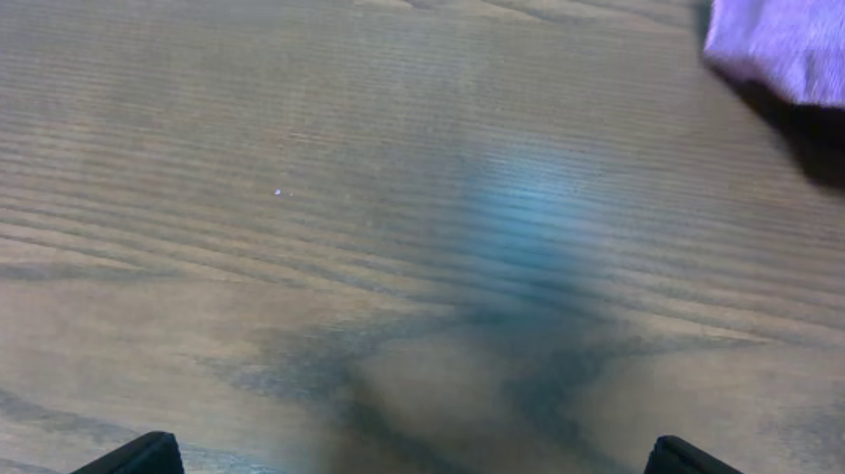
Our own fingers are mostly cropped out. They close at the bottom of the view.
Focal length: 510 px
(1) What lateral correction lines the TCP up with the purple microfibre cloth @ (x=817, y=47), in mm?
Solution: Right: 189 mm.
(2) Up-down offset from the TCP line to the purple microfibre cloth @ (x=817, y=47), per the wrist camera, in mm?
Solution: Up: 67 mm.
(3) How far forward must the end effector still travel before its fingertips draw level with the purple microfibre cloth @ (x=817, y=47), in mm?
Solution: Roughly 185 mm.
